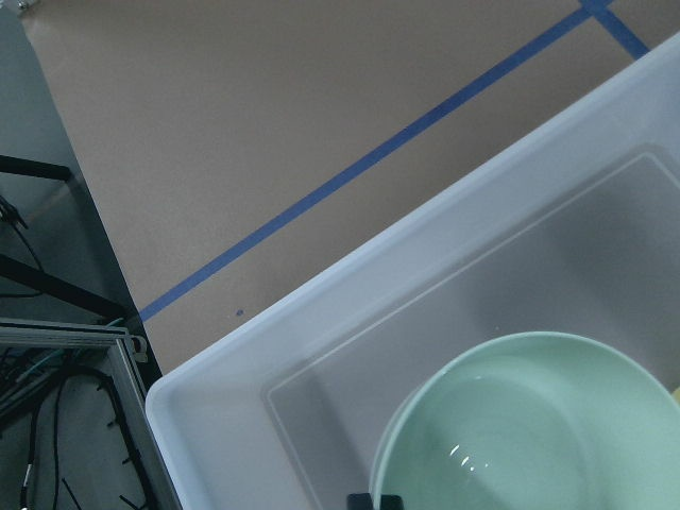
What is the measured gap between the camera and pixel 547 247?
302mm

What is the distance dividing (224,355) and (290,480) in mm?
117

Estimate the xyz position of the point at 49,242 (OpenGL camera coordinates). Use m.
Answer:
(-0.928, 0.048, -1.573)

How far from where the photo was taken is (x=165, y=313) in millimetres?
386

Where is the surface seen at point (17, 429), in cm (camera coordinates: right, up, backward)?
(-86.7, -46.2, -131.9)

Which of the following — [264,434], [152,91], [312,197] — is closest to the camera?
[264,434]

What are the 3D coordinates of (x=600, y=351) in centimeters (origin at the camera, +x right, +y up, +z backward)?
(10.8, -3.9, -20.5)

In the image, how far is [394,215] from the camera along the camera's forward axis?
0.339 metres

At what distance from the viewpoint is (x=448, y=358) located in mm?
308

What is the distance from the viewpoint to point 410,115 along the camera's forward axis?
0.350 metres

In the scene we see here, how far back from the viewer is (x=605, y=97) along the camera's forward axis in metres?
0.215

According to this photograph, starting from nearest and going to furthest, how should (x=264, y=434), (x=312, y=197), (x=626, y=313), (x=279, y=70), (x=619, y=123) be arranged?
(x=619, y=123) < (x=626, y=313) < (x=264, y=434) < (x=312, y=197) < (x=279, y=70)

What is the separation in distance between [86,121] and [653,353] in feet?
1.572

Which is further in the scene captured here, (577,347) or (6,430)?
(6,430)

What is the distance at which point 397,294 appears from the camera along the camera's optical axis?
321 mm

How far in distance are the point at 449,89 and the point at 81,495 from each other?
1.337 m

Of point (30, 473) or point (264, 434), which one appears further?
point (30, 473)

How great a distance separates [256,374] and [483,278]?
0.159 meters

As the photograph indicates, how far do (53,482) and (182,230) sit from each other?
3.962 feet

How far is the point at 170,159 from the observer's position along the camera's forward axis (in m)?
0.413

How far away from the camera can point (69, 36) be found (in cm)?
48.3

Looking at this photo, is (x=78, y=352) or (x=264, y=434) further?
(x=78, y=352)

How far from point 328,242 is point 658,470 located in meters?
0.227
